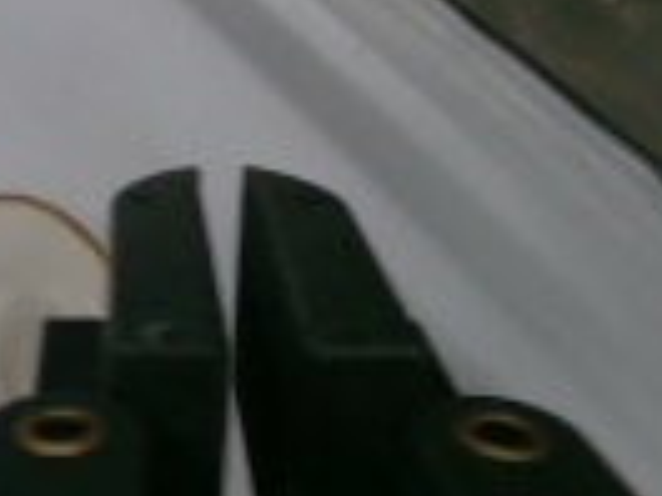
<question>Which is the more faraway one, the point at (x=504, y=308) or the point at (x=57, y=493)?</question>
<answer>point at (x=504, y=308)</answer>
<question>The point at (x=77, y=142) to the point at (x=208, y=22), how far? In centimeters, please. Leave out the unit.</question>
<answer>2.8</answer>
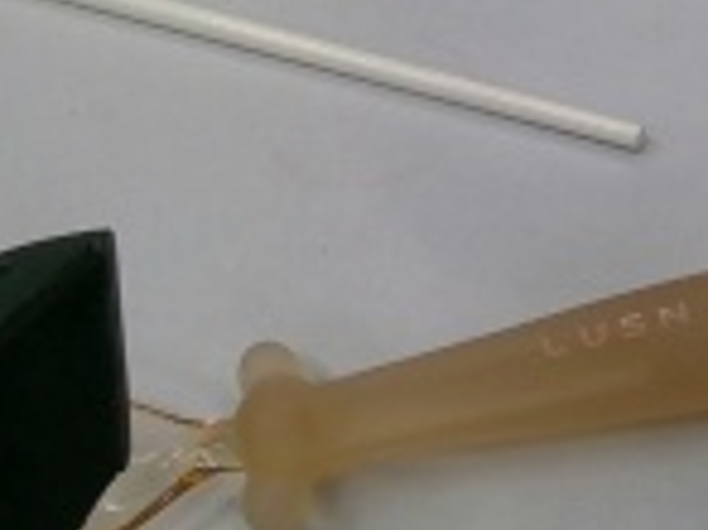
<question>Which is the more faraway one, the tan plastic spoon located at (x=541, y=358) or the point at (x=537, y=248)?</question>
<answer>point at (x=537, y=248)</answer>
<question>The tan plastic spoon located at (x=541, y=358) to the point at (x=445, y=460), how far? In centimeters, please. Leave out the unit.</question>
<answer>2.1</answer>
